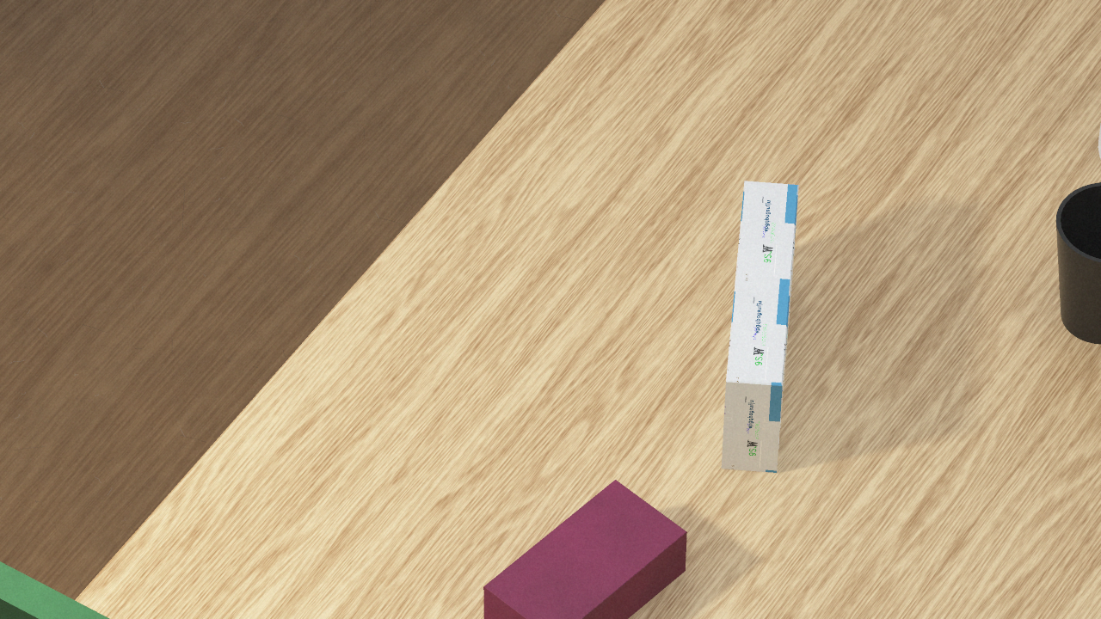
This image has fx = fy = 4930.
Checking: how far is point (879, 8) from the box at (759, 327)?
Answer:
It's about 1.3 ft.
I need to know: is point (866, 27) over 28 ft from the camera? Write 1 for yes and 0 for no.
Answer:
0
Could you work out the distance between point (196, 357) and point (199, 517)?
Answer:
~3.5 ft
Depth estimate for point (614, 609), please.
Answer:
10.1 ft from the camera.
Is it more than 6.8 ft from the camera to the box at (759, 327)? Write 1 for yes and 0 for no.
Answer:
1
How far is point (196, 357) beyond point (766, 309) as seen from the camera?
Answer:
3.4 ft more distance.
please estimate depth for point (704, 2)
Answer:
It's about 11.4 ft away.
